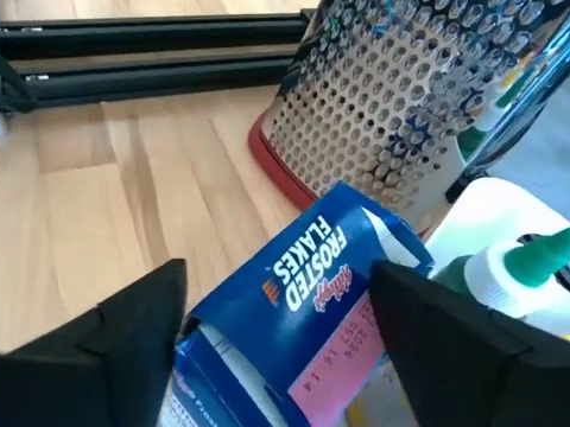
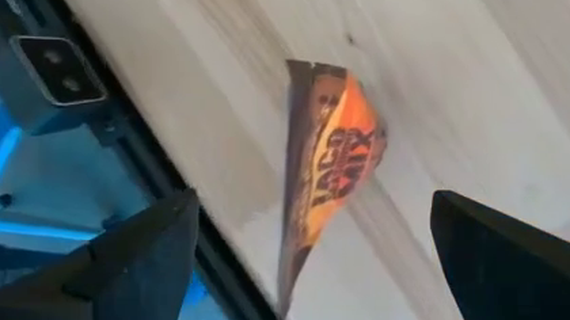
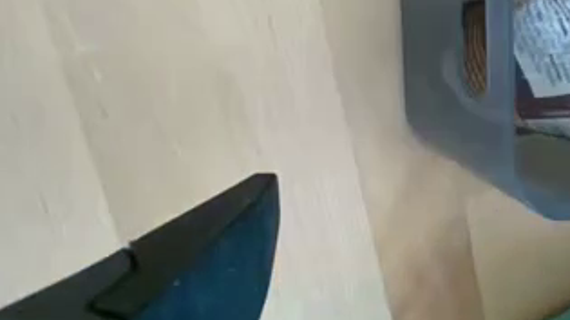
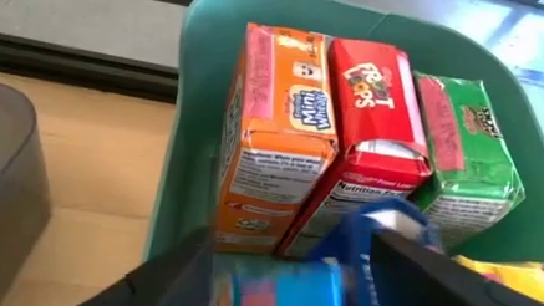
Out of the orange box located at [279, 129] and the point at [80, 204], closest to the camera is the orange box located at [279, 129].
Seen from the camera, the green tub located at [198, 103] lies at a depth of twenty-four centimetres.
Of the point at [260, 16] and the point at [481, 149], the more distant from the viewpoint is the point at [260, 16].
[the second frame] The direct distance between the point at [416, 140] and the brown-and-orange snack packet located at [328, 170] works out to nine centimetres.
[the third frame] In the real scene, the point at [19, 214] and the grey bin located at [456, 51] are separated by fifteen centimetres, point to point.
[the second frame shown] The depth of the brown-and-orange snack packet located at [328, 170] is seventeen centimetres.
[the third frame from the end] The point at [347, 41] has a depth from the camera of twenty-four centimetres.
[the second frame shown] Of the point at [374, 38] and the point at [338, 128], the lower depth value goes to the point at [338, 128].
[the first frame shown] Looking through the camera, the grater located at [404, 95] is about twenty centimetres away.
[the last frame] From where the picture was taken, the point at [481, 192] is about seventeen centimetres away.
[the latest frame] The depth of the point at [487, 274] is fifteen centimetres.
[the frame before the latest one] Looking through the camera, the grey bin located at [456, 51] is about nineteen centimetres away.
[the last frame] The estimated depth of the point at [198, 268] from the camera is eight centimetres.
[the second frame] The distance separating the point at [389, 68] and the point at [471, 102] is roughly five centimetres.
